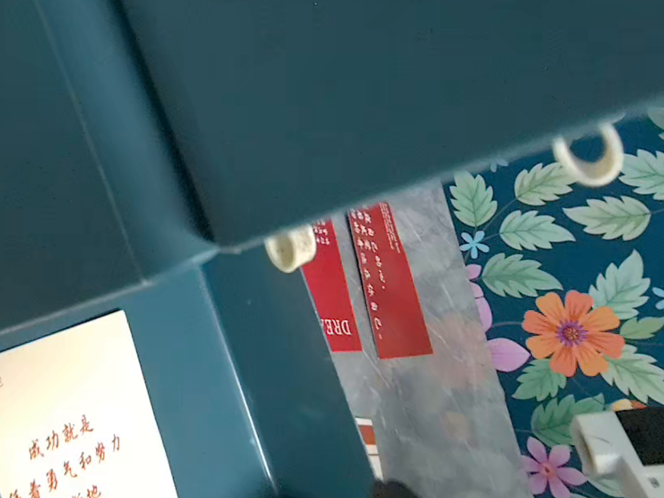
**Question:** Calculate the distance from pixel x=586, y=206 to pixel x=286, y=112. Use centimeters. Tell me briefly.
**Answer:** The Euclidean distance from pixel x=586, y=206 to pixel x=286, y=112 measures 75.7 centimeters.

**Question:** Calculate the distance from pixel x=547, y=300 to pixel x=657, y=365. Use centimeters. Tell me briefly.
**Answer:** The Euclidean distance from pixel x=547, y=300 to pixel x=657, y=365 measures 10.9 centimeters.

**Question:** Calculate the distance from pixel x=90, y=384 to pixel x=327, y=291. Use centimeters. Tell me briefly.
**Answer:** The Euclidean distance from pixel x=90, y=384 to pixel x=327, y=291 measures 23.2 centimeters.

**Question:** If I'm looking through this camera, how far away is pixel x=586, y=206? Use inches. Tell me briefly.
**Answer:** From the lens, pixel x=586, y=206 is about 30.4 inches away.

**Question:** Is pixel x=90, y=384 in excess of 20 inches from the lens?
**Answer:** no

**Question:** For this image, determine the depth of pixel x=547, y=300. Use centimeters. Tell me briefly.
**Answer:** Pixel x=547, y=300 has a depth from the camera of 78.8 centimeters.

